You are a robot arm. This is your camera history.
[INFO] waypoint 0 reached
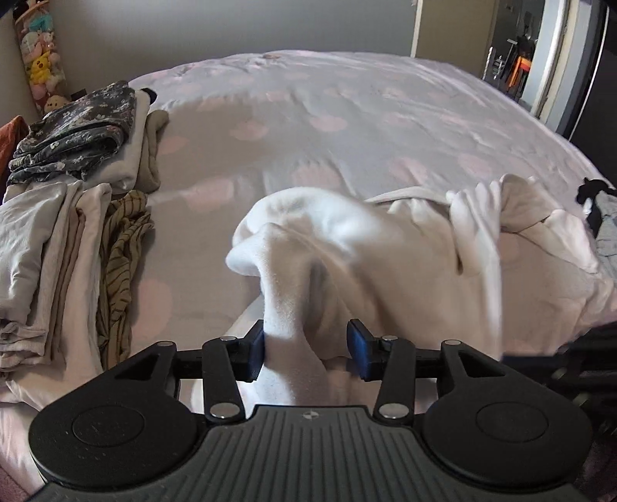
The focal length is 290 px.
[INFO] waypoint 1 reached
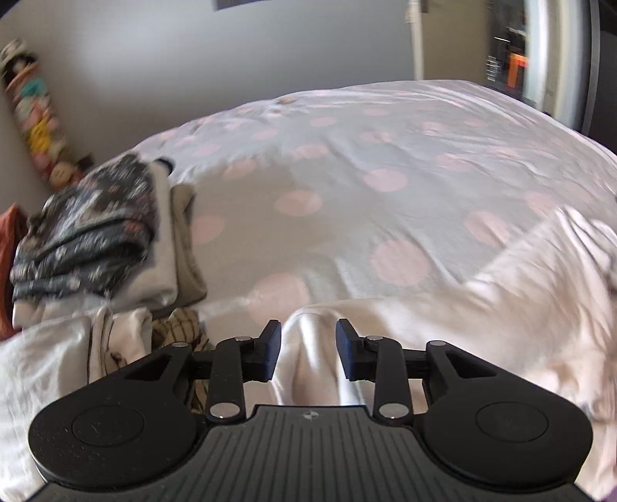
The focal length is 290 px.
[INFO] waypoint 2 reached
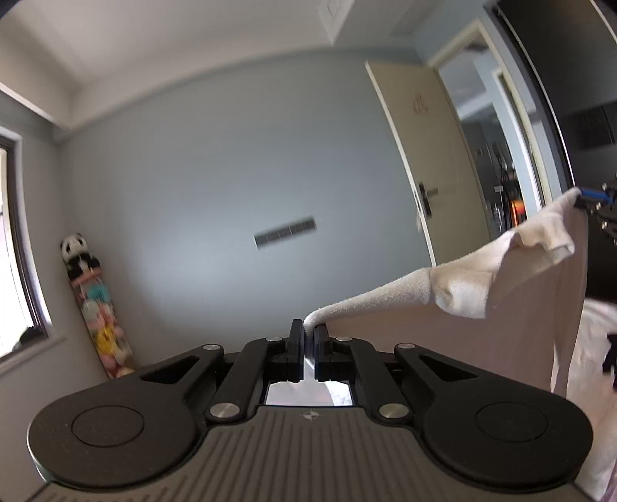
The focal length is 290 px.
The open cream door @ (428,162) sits 1.99 m from the camera.
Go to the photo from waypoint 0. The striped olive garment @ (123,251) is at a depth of 0.28 m.
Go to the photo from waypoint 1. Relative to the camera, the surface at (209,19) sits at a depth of 1.16 m.
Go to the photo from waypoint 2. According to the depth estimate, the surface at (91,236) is 1.72 m from the camera.
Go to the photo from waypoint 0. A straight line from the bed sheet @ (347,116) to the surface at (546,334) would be 0.52 m long.
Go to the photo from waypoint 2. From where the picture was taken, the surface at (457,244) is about 2.07 m away.
